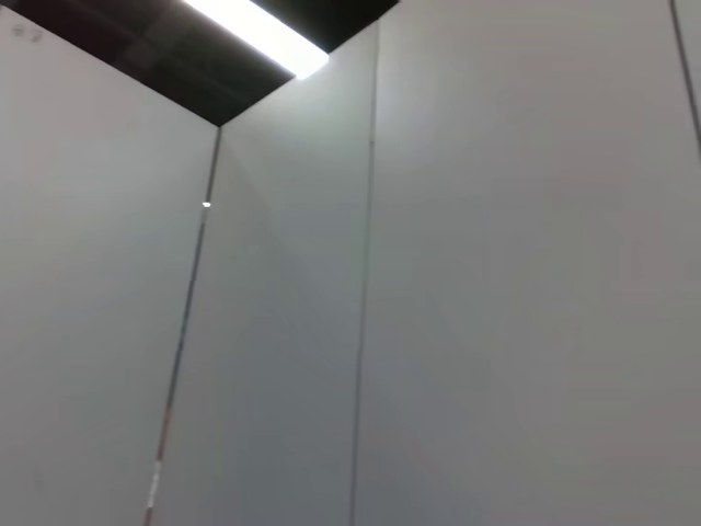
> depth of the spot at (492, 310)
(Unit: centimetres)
64.0 centimetres
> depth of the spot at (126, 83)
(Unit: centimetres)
111.9 centimetres
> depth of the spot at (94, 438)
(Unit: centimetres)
92.6 centimetres
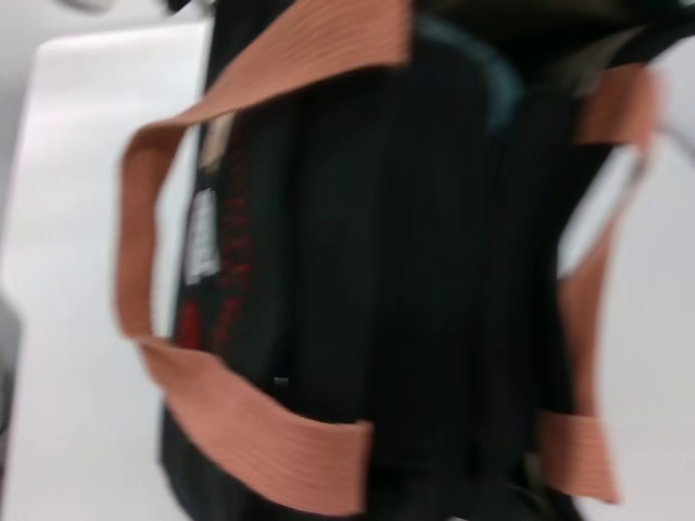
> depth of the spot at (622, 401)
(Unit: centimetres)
42.3 centimetres
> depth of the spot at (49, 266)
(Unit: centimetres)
50.1 centimetres
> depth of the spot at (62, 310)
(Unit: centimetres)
47.0 centimetres
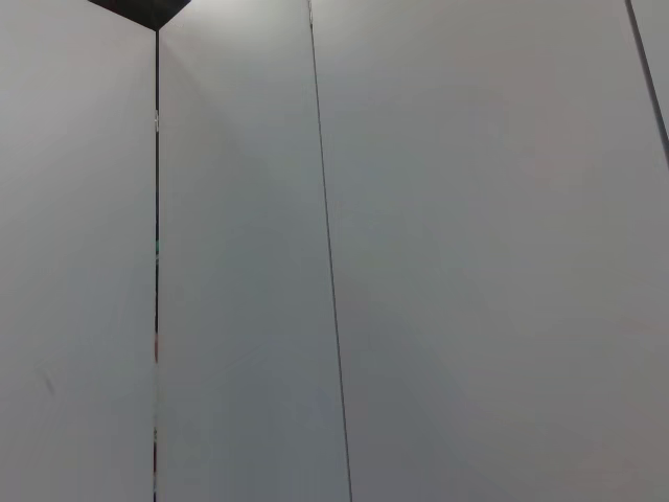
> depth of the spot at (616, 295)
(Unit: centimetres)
51.6 centimetres
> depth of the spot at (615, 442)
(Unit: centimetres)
50.0 centimetres
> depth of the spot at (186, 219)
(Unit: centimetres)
102.8 centimetres
